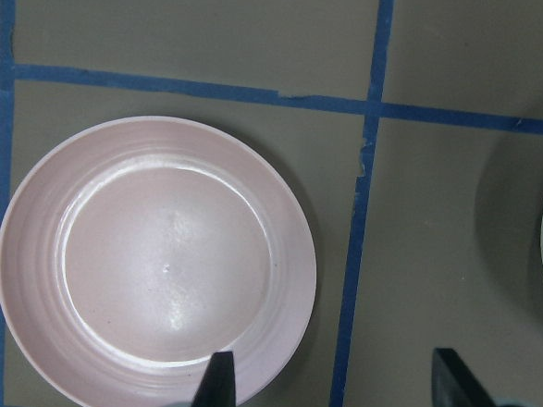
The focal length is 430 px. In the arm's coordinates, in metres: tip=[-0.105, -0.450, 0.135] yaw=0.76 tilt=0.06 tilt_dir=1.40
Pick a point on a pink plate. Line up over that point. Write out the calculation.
Pink plate: pixel (157, 250)
Spot straight below the gripper: (309, 284)
Error right in the image ≈ -0.103 m
Error up in the image ≈ 0.025 m
Image right, in the arm's axes = (cos(yaw), sin(yaw)) = (cos(0.76), sin(0.76)) = (0.725, 0.689)
Image up, in the arm's axes = (-sin(yaw), cos(yaw)) = (-0.689, 0.725)
Move = error right × image right + error up × image up = -0.103 × (0.725, 0.689) + 0.025 × (-0.689, 0.725) = (-0.092, -0.053) m
New position = tip + move = (-0.105, -0.450) + (-0.092, -0.053) = (-0.197, -0.503) m
Distance to move = √((-0.092)² + (-0.053)²) = 0.106 m
Lined up already (within 0.02 m)? 0.106 ≥ 0.02, so no
